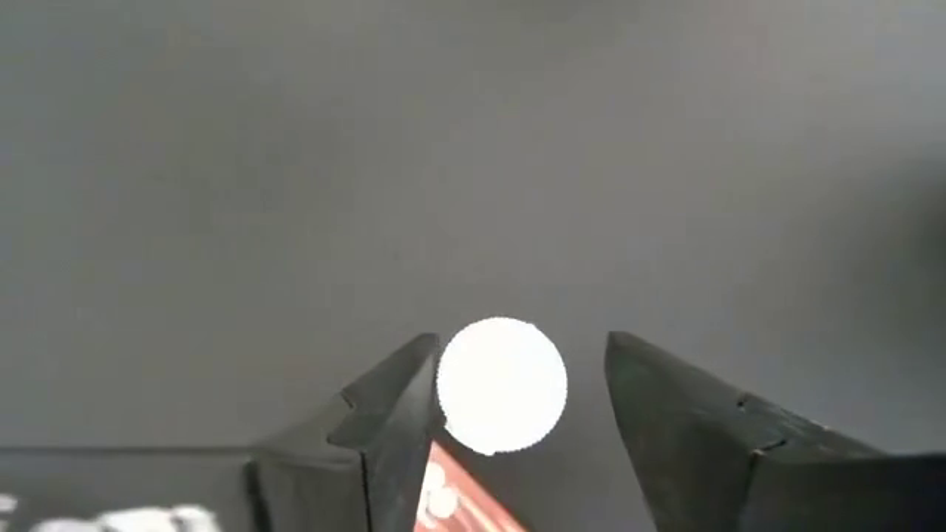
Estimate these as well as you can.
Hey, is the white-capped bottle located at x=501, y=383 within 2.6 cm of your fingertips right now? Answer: Yes.
